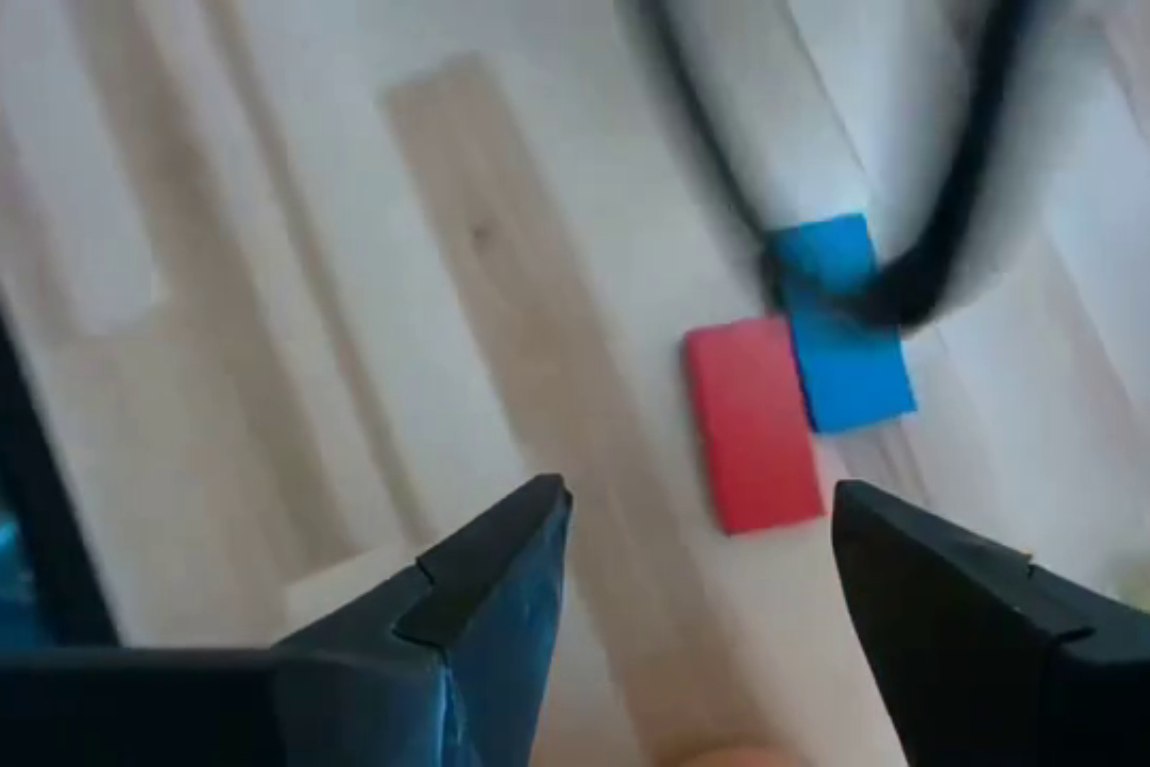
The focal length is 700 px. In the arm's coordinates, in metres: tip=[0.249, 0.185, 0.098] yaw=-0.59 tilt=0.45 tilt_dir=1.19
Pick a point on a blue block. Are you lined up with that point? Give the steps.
Blue block: pixel (842, 339)
Where the gripper would land: (705, 477)
Gap right in the picture ~ 0.040 m
Gap up in the picture ~ 0.040 m
Picture right, in the arm's axes = (cos(yaw), sin(yaw)) = (cos(-0.59), sin(-0.59)) = (0.831, -0.556)
Picture up, in the arm's axes = (-sin(yaw), cos(yaw)) = (0.556, 0.831)
Move = gap right * picture right + gap up * picture up = 0.040 * (0.831, -0.556) + 0.040 * (0.556, 0.831) = (0.055, 0.011) m
Goal = tip + move = (0.249, 0.185) + (0.055, 0.011) = (0.304, 0.196) m
Length of the move = sqrt(0.055**2 + 0.011**2) = 0.056 m
Lined up (within 0.02 m)? 0.056 >= 0.02, so no
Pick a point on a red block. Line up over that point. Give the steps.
Red block: pixel (752, 422)
Where the gripper would land: (705, 477)
Gap right in the picture ~ 0.013 m
Gap up in the picture ~ 0.016 m
Picture right, in the arm's axes = (cos(yaw), sin(yaw)) = (cos(-0.59), sin(-0.59)) = (0.831, -0.556)
Picture up, in the arm's axes = (-sin(yaw), cos(yaw)) = (0.556, 0.831)
Move = gap right * picture right + gap up * picture up = 0.013 * (0.831, -0.556) + 0.016 * (0.556, 0.831) = (0.020, 0.006) m
Goal = tip + move = (0.249, 0.185) + (0.020, 0.006) = (0.269, 0.191) m
Length of the move = sqrt(0.020**2 + 0.006**2) = 0.021 m
Lined up before the move (within 0.02 m)? 0.021 >= 0.02, so no
